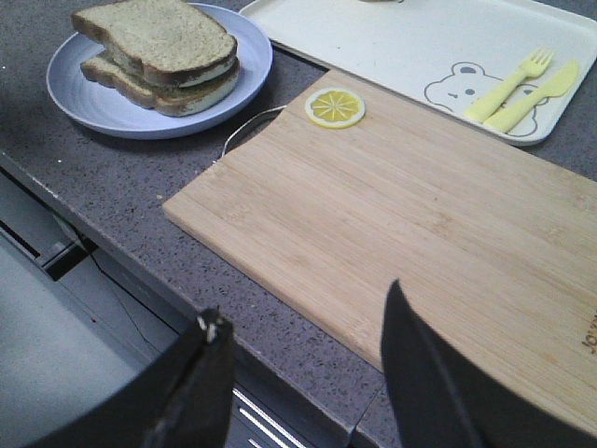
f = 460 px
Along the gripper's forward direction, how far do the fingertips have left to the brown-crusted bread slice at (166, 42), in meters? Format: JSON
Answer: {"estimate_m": 0.372}
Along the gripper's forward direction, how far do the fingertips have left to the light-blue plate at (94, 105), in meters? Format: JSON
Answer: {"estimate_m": 0.377}
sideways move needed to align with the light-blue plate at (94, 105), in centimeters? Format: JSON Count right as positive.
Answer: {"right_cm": -20.9}
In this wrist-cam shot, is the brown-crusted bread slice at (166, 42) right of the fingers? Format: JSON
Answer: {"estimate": false}
